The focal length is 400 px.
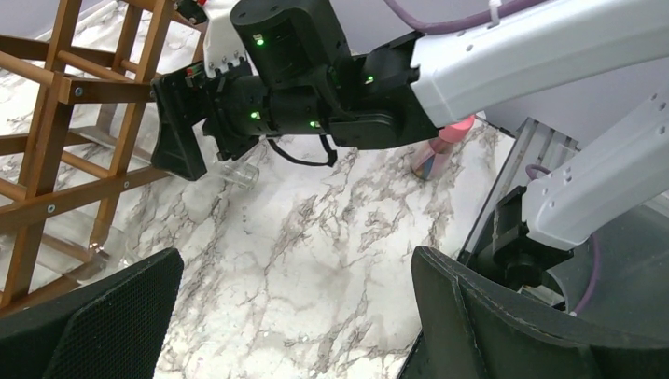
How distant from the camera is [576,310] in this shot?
0.533 m

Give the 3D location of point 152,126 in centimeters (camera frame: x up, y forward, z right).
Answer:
(8.4, 52.9, -24.3)

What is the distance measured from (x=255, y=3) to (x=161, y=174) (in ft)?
0.927

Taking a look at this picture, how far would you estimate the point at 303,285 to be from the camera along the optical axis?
1.623 ft

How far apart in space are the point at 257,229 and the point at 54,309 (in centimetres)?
44.4

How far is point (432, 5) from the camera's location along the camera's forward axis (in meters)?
0.654

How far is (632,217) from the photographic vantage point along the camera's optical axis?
634 mm

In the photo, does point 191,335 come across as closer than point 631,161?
No

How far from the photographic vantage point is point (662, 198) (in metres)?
0.663

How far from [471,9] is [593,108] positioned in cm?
24.4

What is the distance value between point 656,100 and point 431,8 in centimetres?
42.6

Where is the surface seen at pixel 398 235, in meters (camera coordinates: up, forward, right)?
(-0.063, 0.555, 0.087)

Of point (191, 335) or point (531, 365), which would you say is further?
point (191, 335)

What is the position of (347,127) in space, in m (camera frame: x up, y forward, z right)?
(0.049, 0.322, 0.010)

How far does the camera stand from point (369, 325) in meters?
0.483

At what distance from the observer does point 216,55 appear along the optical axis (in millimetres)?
357

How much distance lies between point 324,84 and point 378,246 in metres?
0.295

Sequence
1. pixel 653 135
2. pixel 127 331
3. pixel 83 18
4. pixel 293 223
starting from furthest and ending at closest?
pixel 83 18 → pixel 293 223 → pixel 653 135 → pixel 127 331

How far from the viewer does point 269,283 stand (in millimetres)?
488

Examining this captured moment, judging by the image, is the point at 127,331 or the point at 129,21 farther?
the point at 129,21

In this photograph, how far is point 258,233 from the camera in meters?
0.520

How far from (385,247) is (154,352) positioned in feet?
1.448

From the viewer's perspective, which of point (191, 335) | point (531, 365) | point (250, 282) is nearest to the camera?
point (531, 365)
